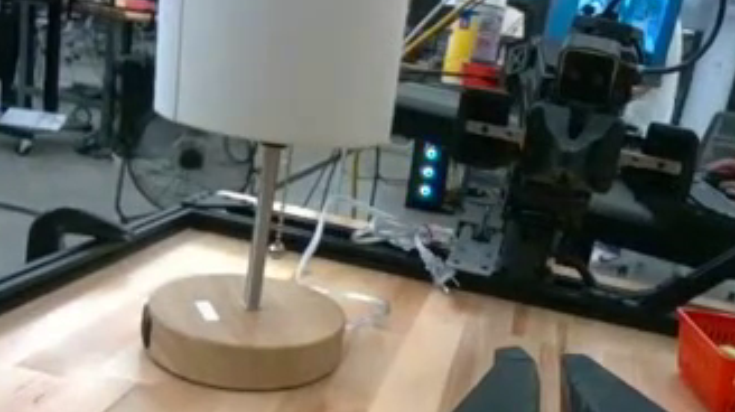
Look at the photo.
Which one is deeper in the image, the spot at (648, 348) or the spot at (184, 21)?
the spot at (648, 348)
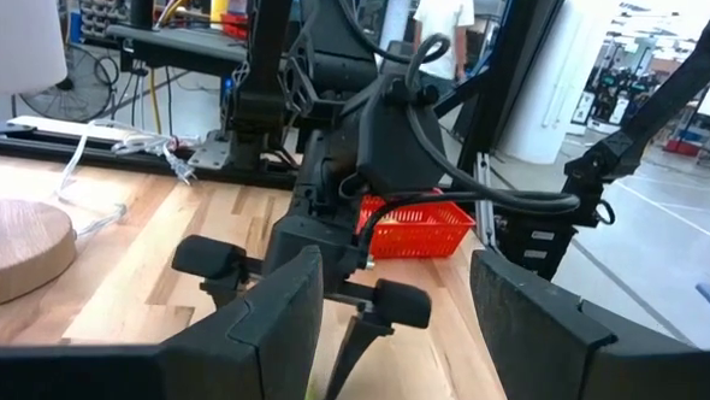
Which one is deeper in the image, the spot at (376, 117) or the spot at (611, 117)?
the spot at (611, 117)
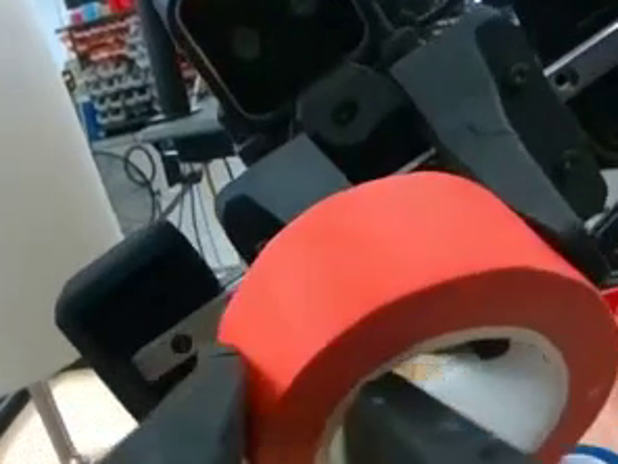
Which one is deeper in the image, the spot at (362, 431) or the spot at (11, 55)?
the spot at (11, 55)
